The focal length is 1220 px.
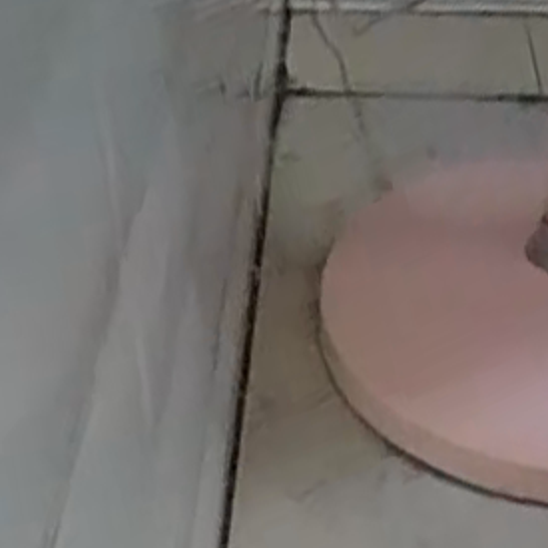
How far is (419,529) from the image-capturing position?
28.19 inches

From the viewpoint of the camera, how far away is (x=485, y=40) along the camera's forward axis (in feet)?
4.34

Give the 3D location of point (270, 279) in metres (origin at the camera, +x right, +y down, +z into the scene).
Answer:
(-0.003, 0.005, 0.909)

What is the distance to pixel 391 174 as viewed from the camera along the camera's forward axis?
1012mm

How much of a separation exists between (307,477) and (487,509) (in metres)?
0.12

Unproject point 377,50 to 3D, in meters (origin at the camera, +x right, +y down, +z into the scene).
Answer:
(0.101, -0.217, 1.187)

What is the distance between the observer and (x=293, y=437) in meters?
0.80

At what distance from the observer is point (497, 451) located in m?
0.73

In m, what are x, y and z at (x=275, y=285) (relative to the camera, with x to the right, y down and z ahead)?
(0.002, 0.009, 0.907)

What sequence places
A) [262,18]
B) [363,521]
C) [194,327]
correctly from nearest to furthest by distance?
[363,521] → [194,327] → [262,18]

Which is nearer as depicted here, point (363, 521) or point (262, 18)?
point (363, 521)

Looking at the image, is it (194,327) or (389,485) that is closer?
(389,485)

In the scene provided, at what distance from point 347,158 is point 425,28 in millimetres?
172

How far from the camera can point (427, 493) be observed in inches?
28.91

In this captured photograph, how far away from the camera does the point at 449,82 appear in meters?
1.31

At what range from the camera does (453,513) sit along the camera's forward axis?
2.373 ft

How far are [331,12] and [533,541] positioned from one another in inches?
32.81

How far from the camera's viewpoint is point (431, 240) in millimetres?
917

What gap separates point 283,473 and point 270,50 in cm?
59.2

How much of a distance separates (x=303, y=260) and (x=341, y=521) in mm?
255

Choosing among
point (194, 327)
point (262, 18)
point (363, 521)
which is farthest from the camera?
point (262, 18)

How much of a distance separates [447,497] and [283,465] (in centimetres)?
11.2
